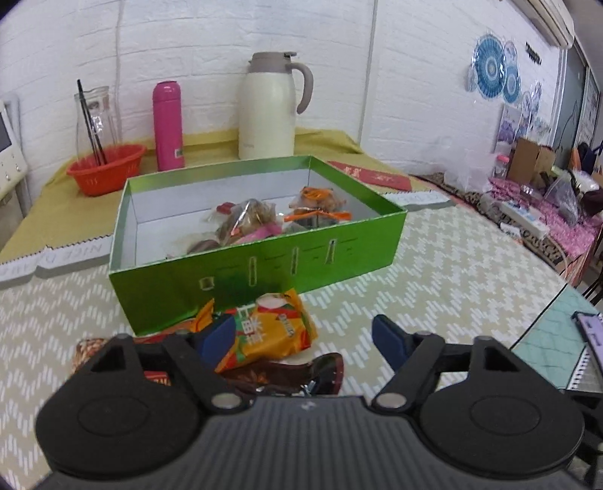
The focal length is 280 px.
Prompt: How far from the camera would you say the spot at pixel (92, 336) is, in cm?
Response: 18.6 cm.

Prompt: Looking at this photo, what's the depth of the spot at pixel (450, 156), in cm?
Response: Looks like 90.7 cm.

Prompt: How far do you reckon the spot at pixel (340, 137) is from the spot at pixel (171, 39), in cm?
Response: Roughly 53.2 cm.

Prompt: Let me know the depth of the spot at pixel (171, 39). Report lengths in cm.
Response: Approximately 44.3 cm.

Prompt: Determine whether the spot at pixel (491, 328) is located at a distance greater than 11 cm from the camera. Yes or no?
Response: Yes.

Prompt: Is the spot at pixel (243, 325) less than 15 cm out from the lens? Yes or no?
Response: No.

